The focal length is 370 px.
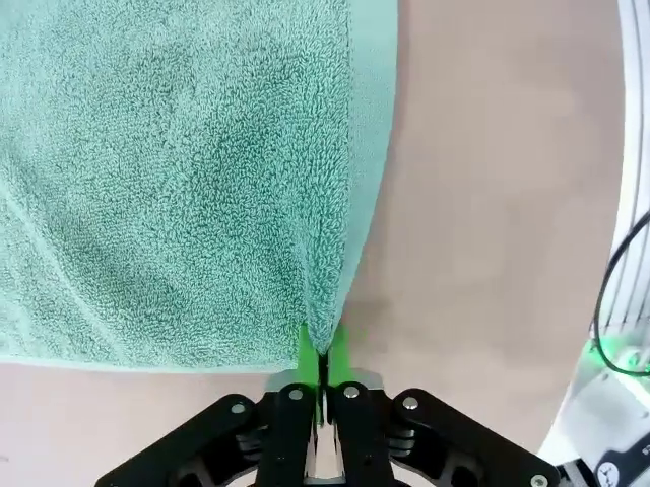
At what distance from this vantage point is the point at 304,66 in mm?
119

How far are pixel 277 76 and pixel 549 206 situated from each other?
0.405 feet

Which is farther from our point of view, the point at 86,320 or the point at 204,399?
the point at 204,399

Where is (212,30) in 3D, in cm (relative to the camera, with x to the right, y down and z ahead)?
(-4.1, -8.1, 11.5)

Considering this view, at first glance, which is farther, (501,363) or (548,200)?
(501,363)

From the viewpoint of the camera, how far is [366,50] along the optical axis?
0.116 metres

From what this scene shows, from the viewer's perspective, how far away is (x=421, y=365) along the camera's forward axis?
16.8cm

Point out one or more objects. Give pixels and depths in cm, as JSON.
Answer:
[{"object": "towel", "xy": [174, 172], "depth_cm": 13.3}, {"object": "bare table", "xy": [498, 203], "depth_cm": 13.9}]

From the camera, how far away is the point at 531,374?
172 millimetres

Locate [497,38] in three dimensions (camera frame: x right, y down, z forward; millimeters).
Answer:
(67, -82, 115)

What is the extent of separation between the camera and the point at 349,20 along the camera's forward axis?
4.43 inches

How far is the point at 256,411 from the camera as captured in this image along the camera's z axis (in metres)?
0.099

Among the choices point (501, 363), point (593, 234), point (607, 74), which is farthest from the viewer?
point (501, 363)

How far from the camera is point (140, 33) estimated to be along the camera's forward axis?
0.374 ft

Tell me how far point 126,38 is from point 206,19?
3.5cm

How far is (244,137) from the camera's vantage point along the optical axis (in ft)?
0.427

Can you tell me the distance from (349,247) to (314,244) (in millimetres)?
13

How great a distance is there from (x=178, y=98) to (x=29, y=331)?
15.7 cm
